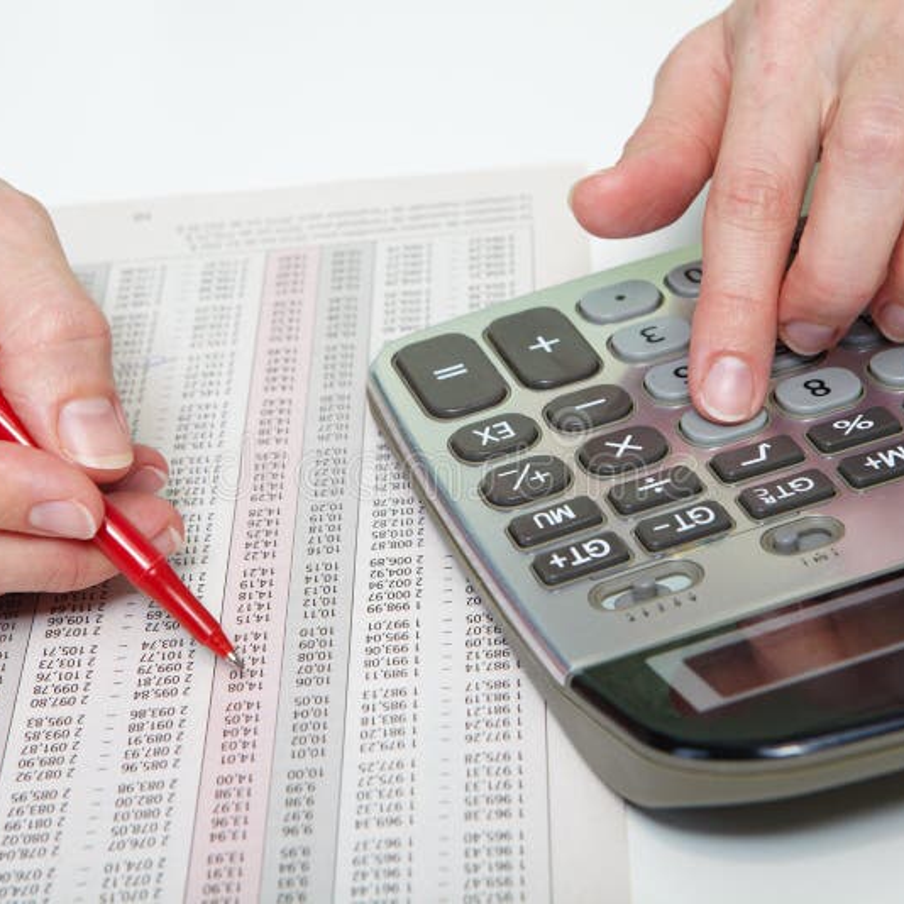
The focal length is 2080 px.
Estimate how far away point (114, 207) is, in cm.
44.5
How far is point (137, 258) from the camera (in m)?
0.429
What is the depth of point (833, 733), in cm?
29.6
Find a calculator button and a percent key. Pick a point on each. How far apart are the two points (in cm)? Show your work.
Calculator button: at (451, 376), depth ≈ 36.2 cm
Percent key: at (854, 430), depth ≈ 34.1 cm
Gap in the image plane ≈ 6.7 cm
Depth gap = 36.2 − 34.1 = 2.1 cm
Straight-line distance = √(gap in the image plane² + depth gap²) = √(6.7² + 2.1²) = 7.0 cm
